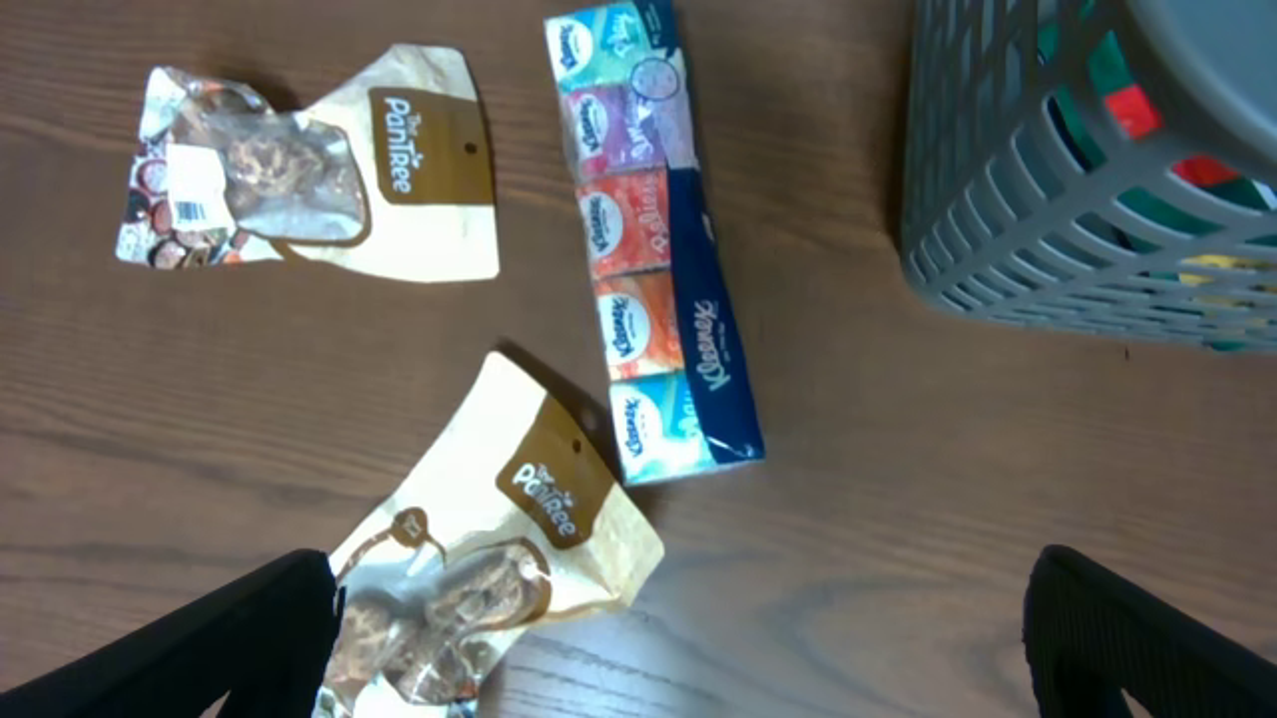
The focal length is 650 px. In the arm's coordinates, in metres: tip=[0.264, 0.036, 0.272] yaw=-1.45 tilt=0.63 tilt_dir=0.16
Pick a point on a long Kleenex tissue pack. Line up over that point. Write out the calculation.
Long Kleenex tissue pack: pixel (685, 417)
Spot straight below the gripper: (656, 501)
Error right in the picture ~ 0.015 m
Error up in the picture ~ 0.043 m
Picture right, in the arm's axes = (cos(yaw), sin(yaw)) = (cos(-1.45), sin(-1.45)) = (0.121, -0.993)
Picture up, in the arm's axes = (-sin(yaw), cos(yaw)) = (0.993, 0.121)
Move = error right * picture right + error up * picture up = 0.015 * (0.121, -0.993) + 0.043 * (0.993, 0.121) = (0.045, -0.010) m
Goal = tip + move = (0.264, 0.036) + (0.045, -0.010) = (0.309, 0.026) m
Distance to move = sqrt(0.045**2 + (-0.010)**2) = 0.046 m
Lined up already (within 0.02 m)? 0.046 >= 0.02, so no
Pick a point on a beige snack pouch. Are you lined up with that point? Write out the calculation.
Beige snack pouch: pixel (344, 182)
Spot straight below the gripper: (656, 501)
Error right in the picture ~ -0.183 m
Error up in the picture ~ 0.183 m
Picture right, in the arm's axes = (cos(yaw), sin(yaw)) = (cos(-1.45), sin(-1.45)) = (0.121, -0.993)
Picture up, in the arm's axes = (-sin(yaw), cos(yaw)) = (0.993, 0.121)
Move = error right * picture right + error up * picture up = -0.183 * (0.121, -0.993) + 0.183 * (0.993, 0.121) = (0.160, 0.204) m
Goal = tip + move = (0.264, 0.036) + (0.160, 0.204) = (0.424, 0.240) m
Distance to move = sqrt(0.160**2 + 0.204**2) = 0.259 m
Lined up (within 0.02 m)? 0.259 >= 0.02, so no
